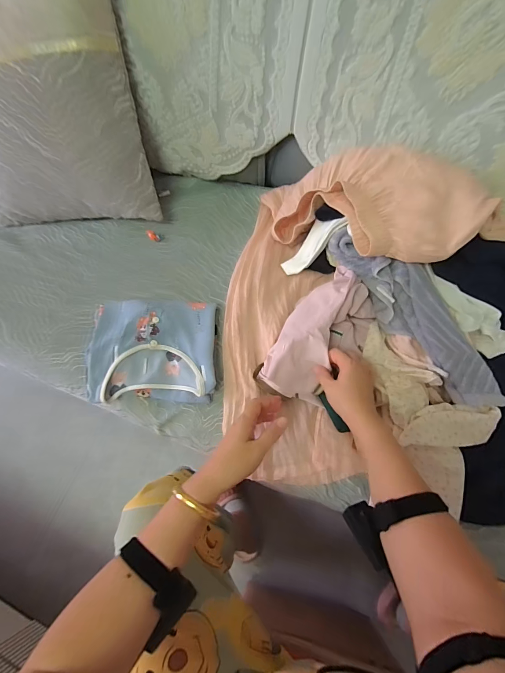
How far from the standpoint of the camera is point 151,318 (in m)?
0.62

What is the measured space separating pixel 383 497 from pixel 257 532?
0.64 meters

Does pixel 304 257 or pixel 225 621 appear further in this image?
pixel 304 257

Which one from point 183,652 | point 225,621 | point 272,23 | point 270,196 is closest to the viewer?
point 183,652

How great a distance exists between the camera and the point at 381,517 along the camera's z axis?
358 millimetres

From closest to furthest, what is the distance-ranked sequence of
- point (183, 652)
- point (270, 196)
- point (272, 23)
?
point (183, 652) < point (272, 23) < point (270, 196)

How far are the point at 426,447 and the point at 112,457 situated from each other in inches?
35.42

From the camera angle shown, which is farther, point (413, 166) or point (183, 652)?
point (413, 166)

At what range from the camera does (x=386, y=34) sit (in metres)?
0.50

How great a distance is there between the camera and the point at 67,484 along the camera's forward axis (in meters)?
0.97

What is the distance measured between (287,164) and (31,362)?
719mm

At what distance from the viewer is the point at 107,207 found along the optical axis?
2.310 ft

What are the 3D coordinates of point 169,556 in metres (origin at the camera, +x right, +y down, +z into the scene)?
(-0.088, 0.232, 0.338)

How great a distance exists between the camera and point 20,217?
76.7 centimetres

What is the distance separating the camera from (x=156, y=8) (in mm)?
566

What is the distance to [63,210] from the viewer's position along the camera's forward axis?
2.527ft

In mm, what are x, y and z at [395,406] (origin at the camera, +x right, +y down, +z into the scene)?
(227, 110, 507)

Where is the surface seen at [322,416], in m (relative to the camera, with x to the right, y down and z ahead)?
(0.121, 0.138, 0.553)

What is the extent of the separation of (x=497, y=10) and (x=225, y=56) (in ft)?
1.38

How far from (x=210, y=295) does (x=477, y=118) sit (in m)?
0.56

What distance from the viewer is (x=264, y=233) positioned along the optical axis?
2.320 feet

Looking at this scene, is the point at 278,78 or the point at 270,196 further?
the point at 270,196

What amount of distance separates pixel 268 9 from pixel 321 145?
0.22 metres
